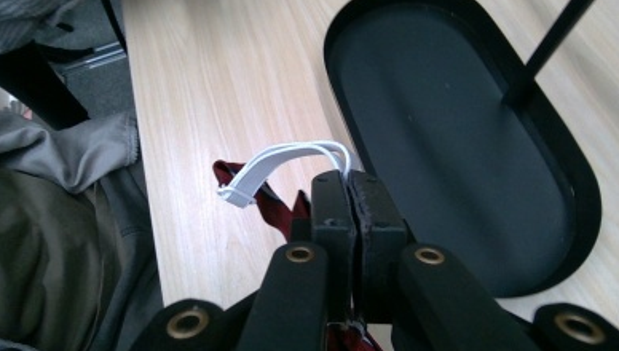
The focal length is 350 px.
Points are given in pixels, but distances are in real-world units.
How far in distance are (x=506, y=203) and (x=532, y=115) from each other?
3.15 inches

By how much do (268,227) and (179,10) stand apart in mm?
286

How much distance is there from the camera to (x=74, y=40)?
4.239ft

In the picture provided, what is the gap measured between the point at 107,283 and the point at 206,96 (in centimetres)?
23.1

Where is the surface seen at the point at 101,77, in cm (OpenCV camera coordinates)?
(-73.5, -34.7, 121.2)

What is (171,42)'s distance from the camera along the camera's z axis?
388 mm

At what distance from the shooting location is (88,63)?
1241 mm

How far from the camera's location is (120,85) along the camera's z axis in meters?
1.19

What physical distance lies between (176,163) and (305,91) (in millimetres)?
144

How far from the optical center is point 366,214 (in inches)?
3.20

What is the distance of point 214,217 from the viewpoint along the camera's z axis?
310 millimetres

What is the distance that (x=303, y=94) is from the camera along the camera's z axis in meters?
0.34

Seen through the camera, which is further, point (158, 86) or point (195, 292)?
point (158, 86)

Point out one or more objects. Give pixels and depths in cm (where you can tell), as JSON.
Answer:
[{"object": "tray", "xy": [449, 141], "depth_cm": 30.0}, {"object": "thin post", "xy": [552, 37], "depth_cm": 22.5}, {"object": "white strap", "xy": [283, 157]}]

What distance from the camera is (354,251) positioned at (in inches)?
3.18

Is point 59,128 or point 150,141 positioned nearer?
point 150,141

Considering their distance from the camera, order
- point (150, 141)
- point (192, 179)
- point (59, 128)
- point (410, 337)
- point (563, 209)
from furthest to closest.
point (59, 128) → point (150, 141) → point (192, 179) → point (563, 209) → point (410, 337)

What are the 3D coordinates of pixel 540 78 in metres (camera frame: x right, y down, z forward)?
(0.209, -0.087, 0.311)
